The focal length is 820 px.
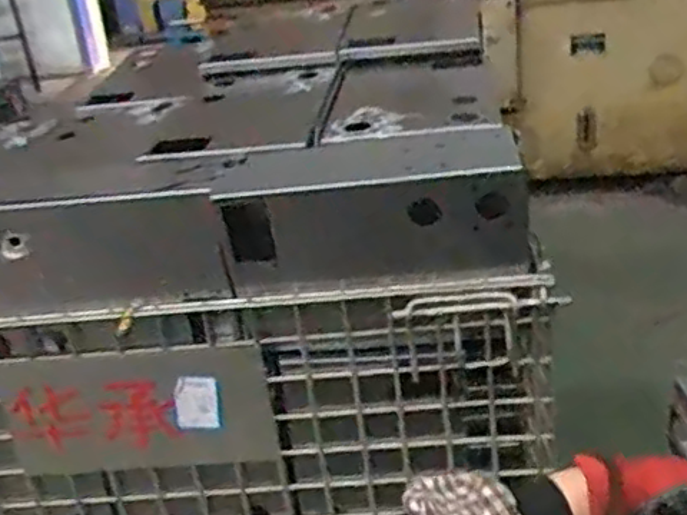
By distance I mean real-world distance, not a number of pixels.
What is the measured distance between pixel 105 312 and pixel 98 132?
42.9cm

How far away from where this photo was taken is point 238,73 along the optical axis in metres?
1.186

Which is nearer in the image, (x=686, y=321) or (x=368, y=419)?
(x=368, y=419)

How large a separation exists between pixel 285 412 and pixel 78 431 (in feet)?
0.777

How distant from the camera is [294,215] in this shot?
79.5cm

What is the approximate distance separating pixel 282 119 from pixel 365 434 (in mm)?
470

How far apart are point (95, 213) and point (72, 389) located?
0.219m

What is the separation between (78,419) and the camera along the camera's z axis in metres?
0.918

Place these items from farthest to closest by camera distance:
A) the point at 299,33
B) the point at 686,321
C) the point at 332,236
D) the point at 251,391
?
the point at 686,321
the point at 299,33
the point at 251,391
the point at 332,236

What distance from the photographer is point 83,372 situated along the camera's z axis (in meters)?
0.890

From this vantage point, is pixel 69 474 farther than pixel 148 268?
Yes

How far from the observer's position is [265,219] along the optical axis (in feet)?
2.610

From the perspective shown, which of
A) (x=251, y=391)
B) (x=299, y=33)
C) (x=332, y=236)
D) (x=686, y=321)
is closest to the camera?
(x=332, y=236)

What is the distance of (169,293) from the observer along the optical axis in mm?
845

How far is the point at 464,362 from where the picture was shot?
86.6cm

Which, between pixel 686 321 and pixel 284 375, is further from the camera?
pixel 686 321

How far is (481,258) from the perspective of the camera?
81.9 centimetres

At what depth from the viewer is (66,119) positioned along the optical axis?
1201 millimetres

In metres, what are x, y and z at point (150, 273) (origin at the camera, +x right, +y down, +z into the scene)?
(-0.195, 0.017, 0.832)

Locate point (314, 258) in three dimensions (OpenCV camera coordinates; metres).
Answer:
(-0.029, 0.001, 0.824)

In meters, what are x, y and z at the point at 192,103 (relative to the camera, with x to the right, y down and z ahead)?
(-0.206, -0.210, 1.121)

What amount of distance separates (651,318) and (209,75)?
1799 millimetres

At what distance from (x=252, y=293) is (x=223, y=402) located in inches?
5.45
